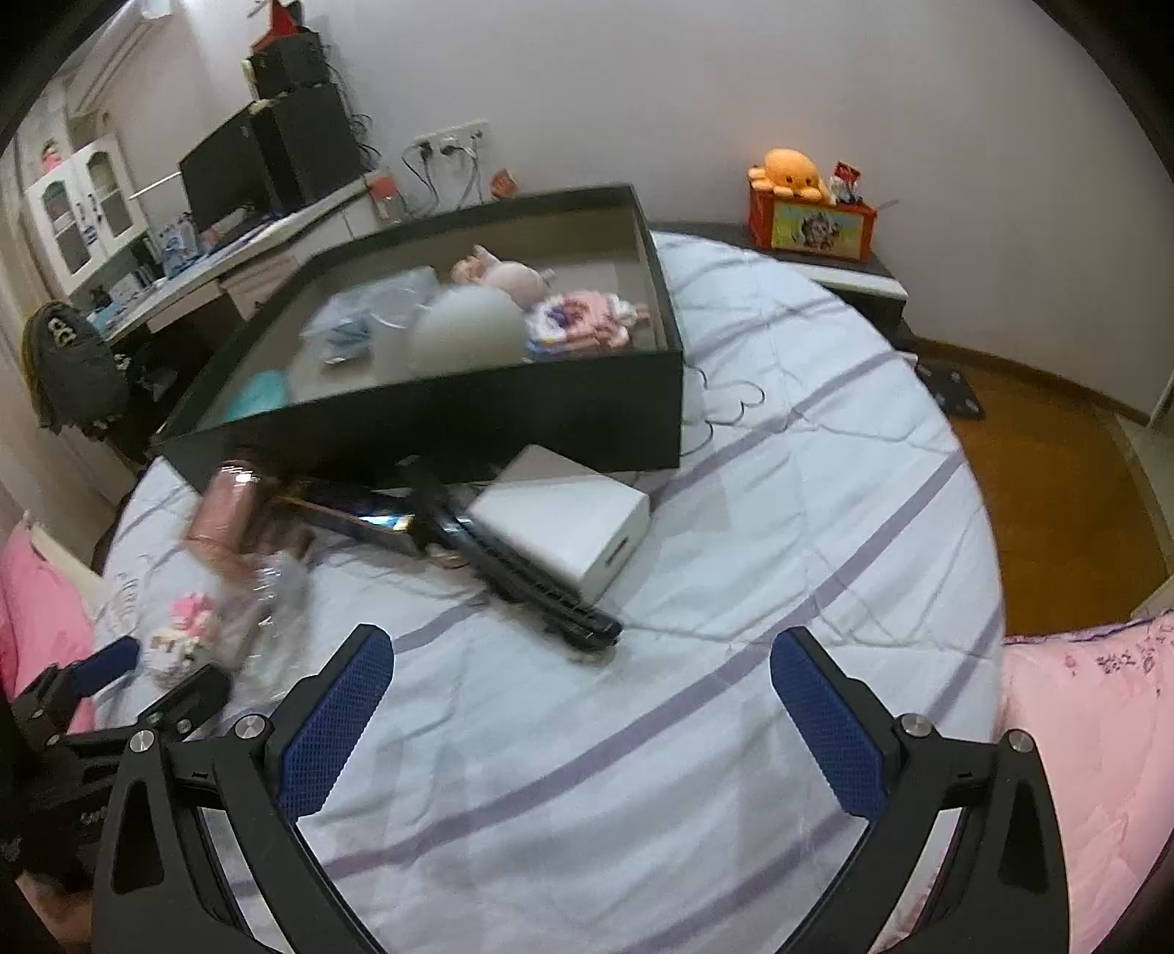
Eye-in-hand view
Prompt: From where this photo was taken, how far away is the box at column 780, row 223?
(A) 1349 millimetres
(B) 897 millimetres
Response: (B) 897 millimetres

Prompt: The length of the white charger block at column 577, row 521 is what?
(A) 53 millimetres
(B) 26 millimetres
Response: (A) 53 millimetres

